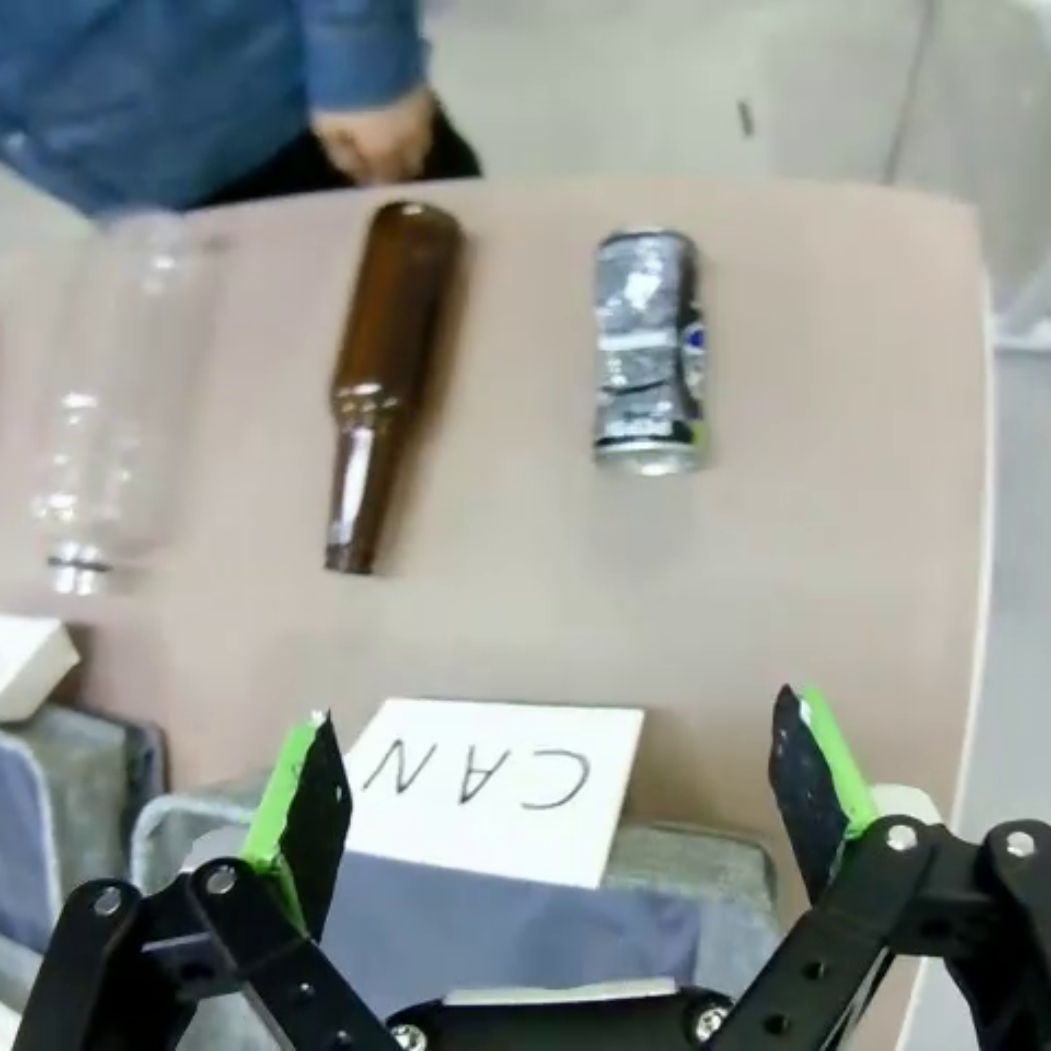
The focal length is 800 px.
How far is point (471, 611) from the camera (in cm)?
39.9
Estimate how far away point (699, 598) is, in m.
0.370
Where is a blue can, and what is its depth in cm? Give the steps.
Location: (649, 353)
Edge pixels: (650, 231), (650, 476)
Span in the image = 476 - 231 = 245 px
Actual span ≈ 11.7 cm
Distance = focal length · actual span / span in the image = 800 · 11.7 / 245 = 38.2 cm
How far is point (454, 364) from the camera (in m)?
0.420
